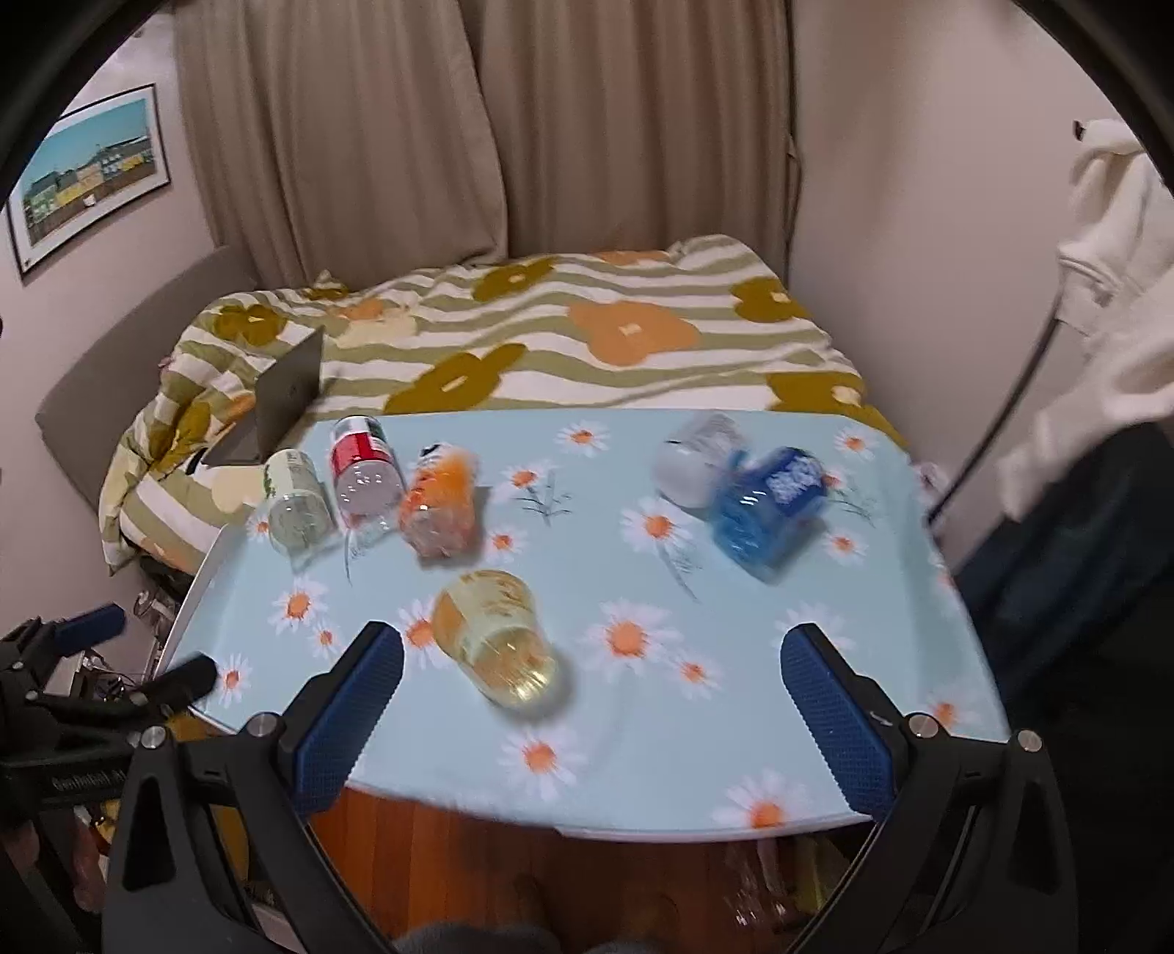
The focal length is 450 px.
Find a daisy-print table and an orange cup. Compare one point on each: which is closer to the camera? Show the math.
Daisy-print table: pixel (734, 734), depth: about 25.0 cm
Orange cup: pixel (439, 507), depth: about 32.8 cm
Compare the depths: 25.0 < 32.8
Closer to the camera: daisy-print table
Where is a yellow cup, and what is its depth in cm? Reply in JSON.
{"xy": [494, 637], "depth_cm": 23.0}
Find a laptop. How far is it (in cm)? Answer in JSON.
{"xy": [283, 412], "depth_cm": 80.6}
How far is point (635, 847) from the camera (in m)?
0.728
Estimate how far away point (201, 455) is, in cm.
81.4
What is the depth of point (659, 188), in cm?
128.1
